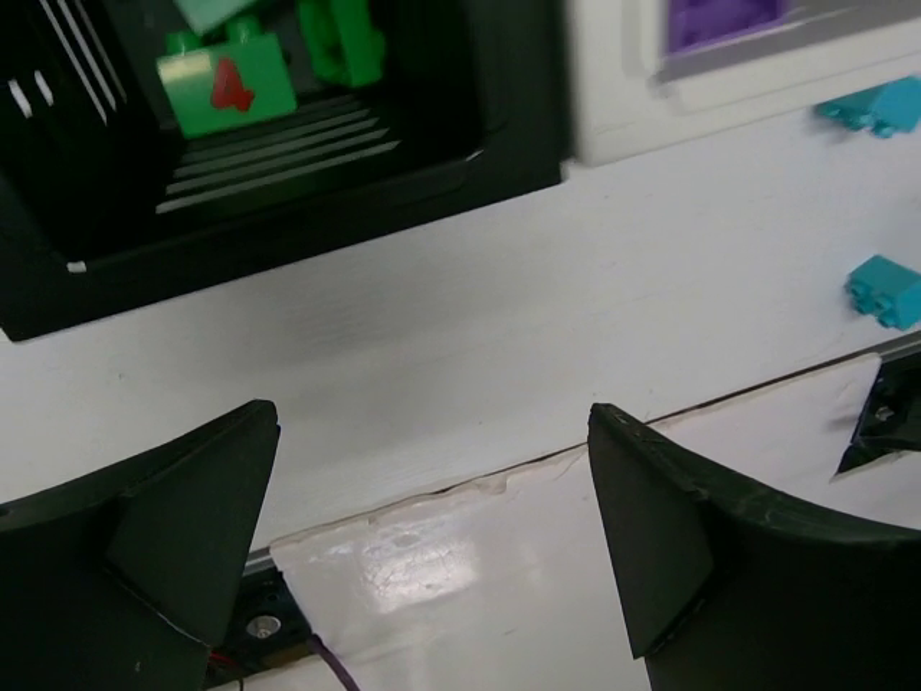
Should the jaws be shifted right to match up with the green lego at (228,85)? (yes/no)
no
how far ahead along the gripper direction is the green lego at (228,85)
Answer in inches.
Estimated 2.6in.
